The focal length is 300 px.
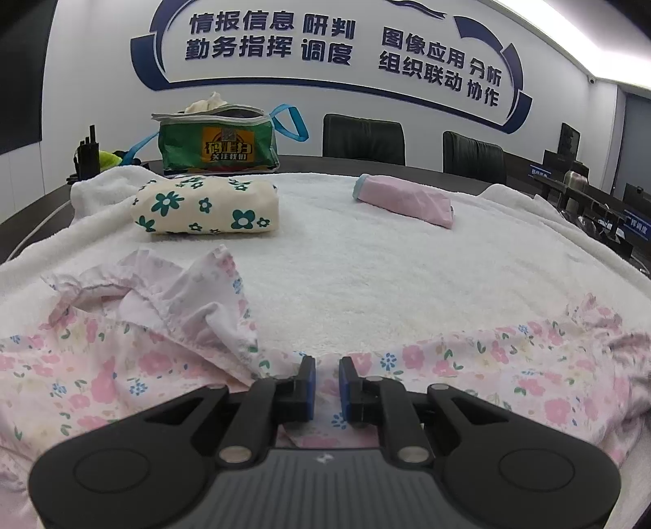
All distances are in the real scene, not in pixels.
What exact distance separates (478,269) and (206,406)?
0.33 meters

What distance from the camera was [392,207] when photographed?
455mm

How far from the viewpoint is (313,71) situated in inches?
79.15

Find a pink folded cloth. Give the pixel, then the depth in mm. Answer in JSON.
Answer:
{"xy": [407, 200], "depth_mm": 446}

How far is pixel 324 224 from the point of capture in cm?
38.2

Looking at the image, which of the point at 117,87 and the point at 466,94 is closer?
the point at 117,87

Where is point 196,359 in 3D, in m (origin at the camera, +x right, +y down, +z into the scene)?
(-0.070, 0.033, 0.148)

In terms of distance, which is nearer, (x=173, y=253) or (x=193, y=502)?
(x=193, y=502)

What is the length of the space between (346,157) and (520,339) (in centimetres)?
159.6

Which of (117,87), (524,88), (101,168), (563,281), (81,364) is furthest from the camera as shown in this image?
(524,88)

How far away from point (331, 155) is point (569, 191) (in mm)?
1262

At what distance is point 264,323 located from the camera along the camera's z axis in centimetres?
20.4

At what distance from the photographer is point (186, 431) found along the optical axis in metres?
0.06

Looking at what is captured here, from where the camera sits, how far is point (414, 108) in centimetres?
230.4

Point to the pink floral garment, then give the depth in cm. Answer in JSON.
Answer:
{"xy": [101, 366], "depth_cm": 13.8}

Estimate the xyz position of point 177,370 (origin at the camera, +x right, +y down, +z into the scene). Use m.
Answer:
(-0.080, 0.039, 0.143)

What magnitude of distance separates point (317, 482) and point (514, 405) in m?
0.14

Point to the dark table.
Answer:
(36, 212)

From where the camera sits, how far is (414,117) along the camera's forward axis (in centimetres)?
234.9

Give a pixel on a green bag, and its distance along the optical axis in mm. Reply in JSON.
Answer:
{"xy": [219, 142], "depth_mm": 583}

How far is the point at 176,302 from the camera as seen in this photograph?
0.16m
